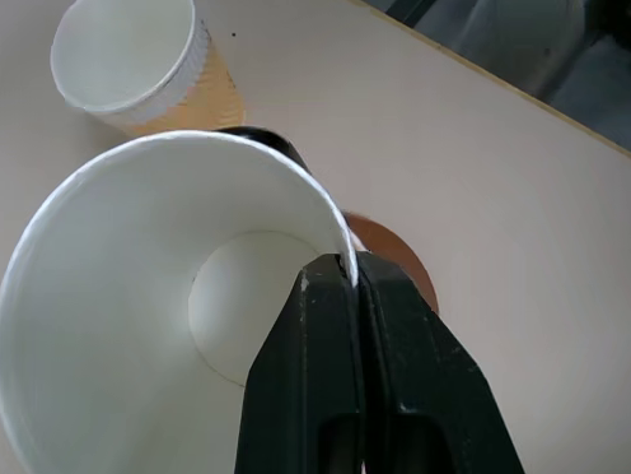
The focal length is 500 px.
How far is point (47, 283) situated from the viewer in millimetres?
102

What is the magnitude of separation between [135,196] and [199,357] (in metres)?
0.07

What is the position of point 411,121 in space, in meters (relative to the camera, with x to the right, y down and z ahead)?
(0.050, -0.060, 0.262)

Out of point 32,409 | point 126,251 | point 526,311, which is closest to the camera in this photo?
point 32,409

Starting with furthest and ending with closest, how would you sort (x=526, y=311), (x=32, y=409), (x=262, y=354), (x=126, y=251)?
(x=526, y=311)
(x=126, y=251)
(x=32, y=409)
(x=262, y=354)

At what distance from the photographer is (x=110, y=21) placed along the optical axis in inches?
8.80

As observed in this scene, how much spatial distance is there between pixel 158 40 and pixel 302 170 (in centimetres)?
15.7

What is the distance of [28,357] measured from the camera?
9.7 centimetres

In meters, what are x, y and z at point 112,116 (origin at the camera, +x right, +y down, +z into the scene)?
(-0.087, -0.052, 0.210)

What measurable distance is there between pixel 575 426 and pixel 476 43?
31.5 cm

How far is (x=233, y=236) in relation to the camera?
0.508 feet

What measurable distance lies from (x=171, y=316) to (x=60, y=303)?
0.05 meters

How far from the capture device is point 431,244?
0.24 m

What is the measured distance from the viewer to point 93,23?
0.735 feet

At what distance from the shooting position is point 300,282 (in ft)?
0.25

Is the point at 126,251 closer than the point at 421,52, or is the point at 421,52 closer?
the point at 126,251

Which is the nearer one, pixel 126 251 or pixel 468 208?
pixel 126 251

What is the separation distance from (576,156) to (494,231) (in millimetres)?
53

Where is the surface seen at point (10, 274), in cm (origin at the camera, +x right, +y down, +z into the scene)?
(-6.0, 0.8, 9.6)

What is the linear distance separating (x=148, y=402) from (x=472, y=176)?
184 mm

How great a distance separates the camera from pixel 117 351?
4.98 inches

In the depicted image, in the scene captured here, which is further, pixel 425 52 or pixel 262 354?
pixel 425 52

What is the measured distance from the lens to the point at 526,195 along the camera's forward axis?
24.1cm
